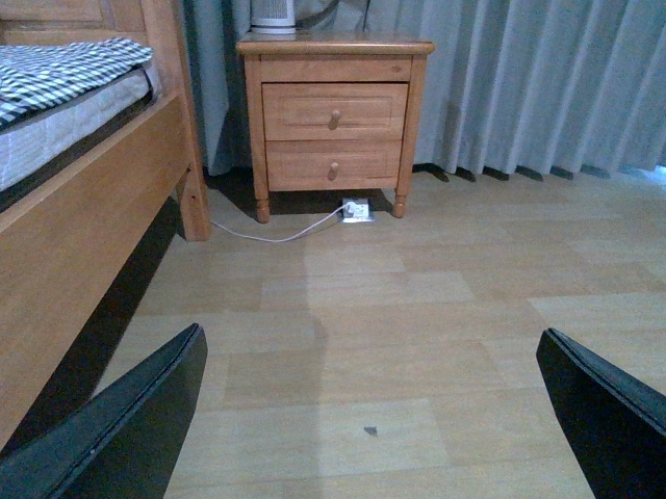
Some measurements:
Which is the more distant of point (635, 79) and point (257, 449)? Point (635, 79)
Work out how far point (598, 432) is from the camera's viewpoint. 0.08 m
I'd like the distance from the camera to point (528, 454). 0.62 m
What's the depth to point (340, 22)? 1.29 m
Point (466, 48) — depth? 1.35 m
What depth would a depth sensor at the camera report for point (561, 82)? 1.44 m
